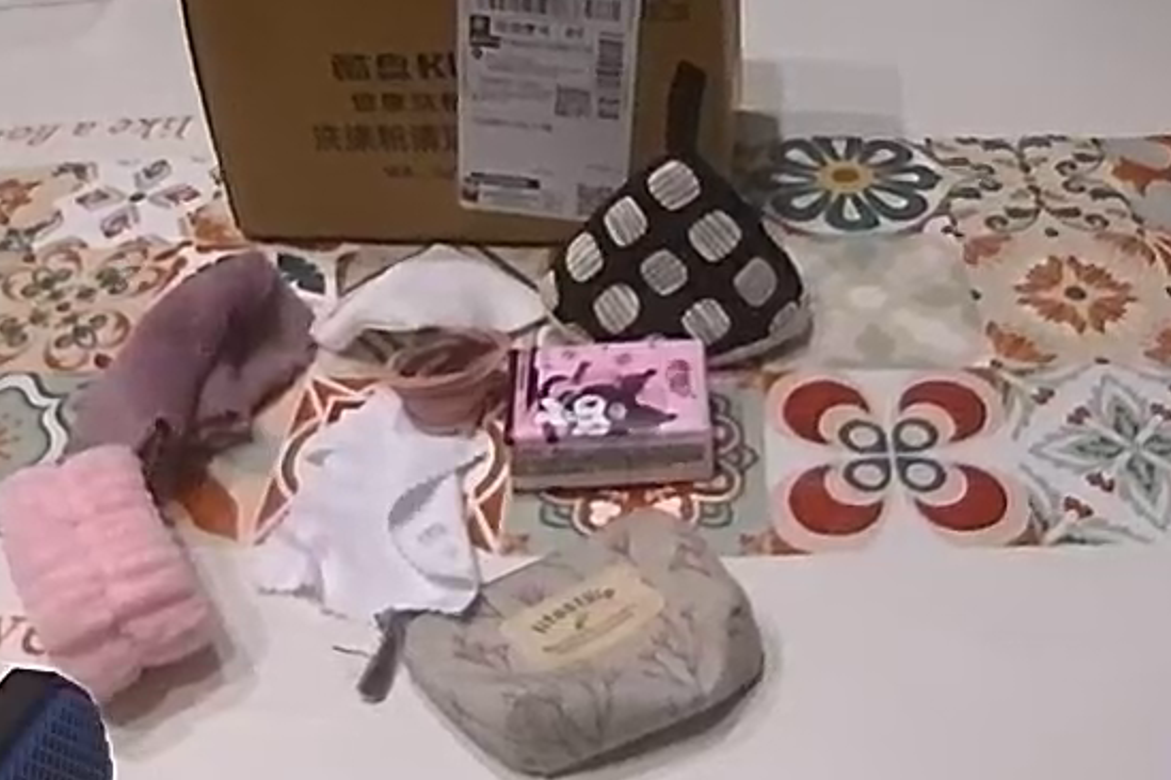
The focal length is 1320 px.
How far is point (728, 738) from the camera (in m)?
0.366
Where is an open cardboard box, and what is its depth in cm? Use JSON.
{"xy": [459, 28], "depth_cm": 52.4}
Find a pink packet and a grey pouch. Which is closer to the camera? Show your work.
Pink packet: pixel (615, 412), depth ≈ 44.7 cm
Grey pouch: pixel (594, 668), depth ≈ 37.5 cm
Compare the depths: 37.5 < 44.7
Closer to the camera: grey pouch
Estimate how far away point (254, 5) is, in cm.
52.7
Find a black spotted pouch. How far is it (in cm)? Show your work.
Location: (679, 273)
Edge pixels: (555, 292), (745, 200)
Span in the image = √((745 − 555)² + (292 − 200)²) = 211 px
True span ≈ 8.2 cm
Distance from the camera = focal length × true span ÷ span in the image = 1320 × 8.2 ÷ 211 = 51.3 cm
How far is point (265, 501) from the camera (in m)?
0.458
